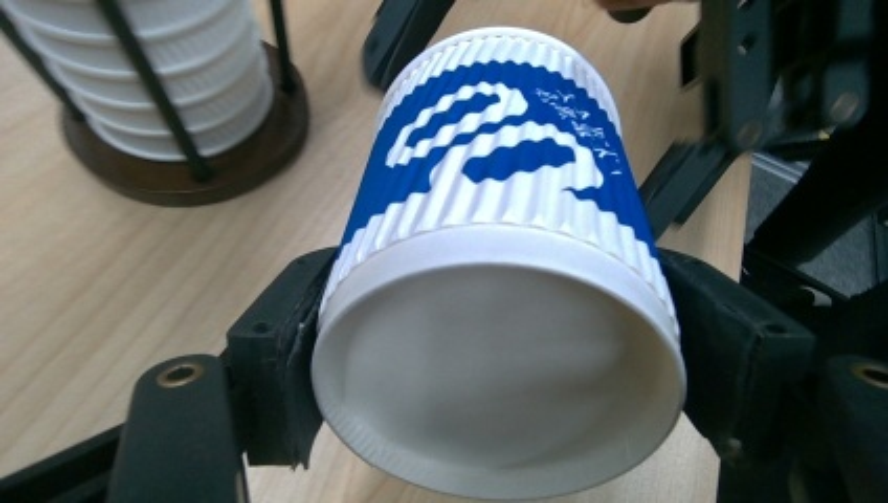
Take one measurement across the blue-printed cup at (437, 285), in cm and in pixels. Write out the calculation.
Real size ≈ 5.3 cm
Edge pixels: (320, 320), (646, 225)
Size in the image = √((646 - 320)² + (320 - 225)²) = 340 px
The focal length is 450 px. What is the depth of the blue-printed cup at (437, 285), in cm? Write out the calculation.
Depth = focal length · real size / size in the image = 450 · 5.3 / 340 = 7.0 cm
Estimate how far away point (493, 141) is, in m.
0.073
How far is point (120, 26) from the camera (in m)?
0.130
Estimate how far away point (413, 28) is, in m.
0.126
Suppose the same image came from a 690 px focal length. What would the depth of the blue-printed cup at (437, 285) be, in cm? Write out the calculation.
Depth = focal length · real size / size in the image = 690 · 5.3 / 340 = 10.8 cm
